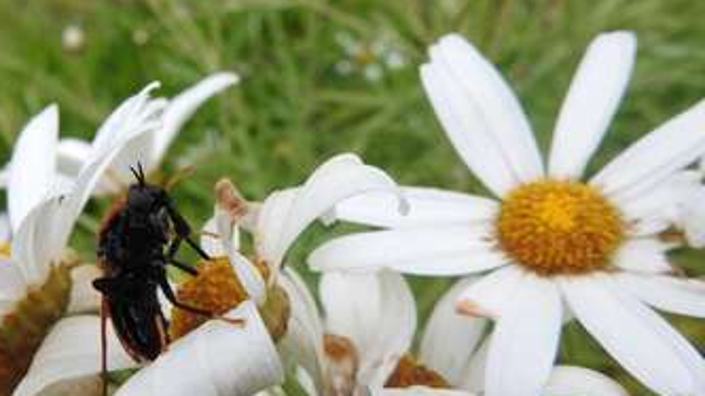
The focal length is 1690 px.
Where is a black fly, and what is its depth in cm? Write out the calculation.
Position in the image: (140, 267)
Opposite edges: (134, 358), (142, 170)
Apparent size = √((142 - 134)² + (358 - 170)²) = 188 px
Physical size ≈ 1.6 cm
Depth = focal length · physical size / apparent size = 1690 · 1.6 / 188 = 14.4 cm
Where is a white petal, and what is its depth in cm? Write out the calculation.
Position in the image: (411, 250)
Opposite edges: (310, 255), (502, 255)
Apparent size = 502 - 310 = 192 px
Physical size ≈ 1.7 cm
Depth = focal length · physical size / apparent size = 1690 · 1.7 / 192 = 15.0 cm
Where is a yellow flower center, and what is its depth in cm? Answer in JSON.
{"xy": [7, 344], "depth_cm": 15.5}
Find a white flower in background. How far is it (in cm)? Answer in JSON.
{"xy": [1, 299], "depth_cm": 15.3}
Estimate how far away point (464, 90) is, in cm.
17.0
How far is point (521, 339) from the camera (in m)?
0.145
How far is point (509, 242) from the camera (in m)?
0.160
